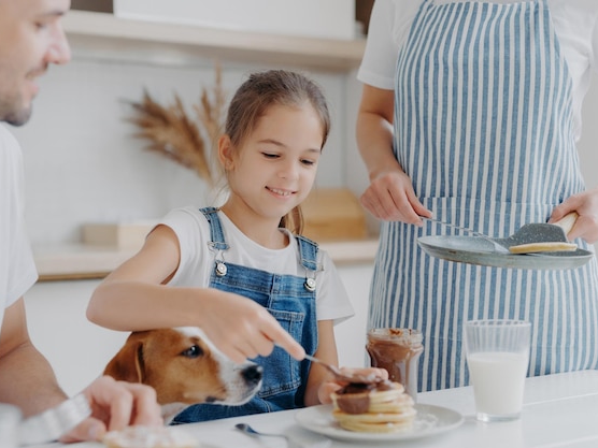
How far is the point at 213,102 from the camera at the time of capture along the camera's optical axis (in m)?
3.03

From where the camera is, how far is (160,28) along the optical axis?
2.64m

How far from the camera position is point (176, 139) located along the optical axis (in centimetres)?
292

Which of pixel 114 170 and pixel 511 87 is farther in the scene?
pixel 114 170

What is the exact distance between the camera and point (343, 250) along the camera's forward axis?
275 cm

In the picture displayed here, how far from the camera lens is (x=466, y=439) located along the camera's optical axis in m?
1.04

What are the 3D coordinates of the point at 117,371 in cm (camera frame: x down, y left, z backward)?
(20, 24, -121)

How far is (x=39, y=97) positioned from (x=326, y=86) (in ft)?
3.49

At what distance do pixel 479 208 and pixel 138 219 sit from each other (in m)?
1.67

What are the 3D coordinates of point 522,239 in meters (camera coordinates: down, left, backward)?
(0.02, -0.33, -1.34)

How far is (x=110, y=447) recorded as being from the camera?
2.81 feet

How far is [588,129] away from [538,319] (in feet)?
4.09

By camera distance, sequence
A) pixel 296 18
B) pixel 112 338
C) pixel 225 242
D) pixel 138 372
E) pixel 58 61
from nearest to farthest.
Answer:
pixel 58 61, pixel 138 372, pixel 225 242, pixel 112 338, pixel 296 18

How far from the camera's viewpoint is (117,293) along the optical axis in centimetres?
114

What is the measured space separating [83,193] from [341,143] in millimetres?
1019

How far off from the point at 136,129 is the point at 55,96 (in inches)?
10.8

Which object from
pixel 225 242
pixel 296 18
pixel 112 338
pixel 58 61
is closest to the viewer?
pixel 58 61

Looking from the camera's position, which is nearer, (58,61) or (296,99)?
(58,61)

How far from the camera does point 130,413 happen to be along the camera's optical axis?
99 centimetres

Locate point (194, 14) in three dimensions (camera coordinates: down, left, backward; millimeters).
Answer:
(-623, 311, -2702)

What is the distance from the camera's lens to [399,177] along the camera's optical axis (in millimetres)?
1534

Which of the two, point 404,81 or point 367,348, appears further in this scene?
point 404,81

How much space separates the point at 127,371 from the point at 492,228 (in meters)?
0.65
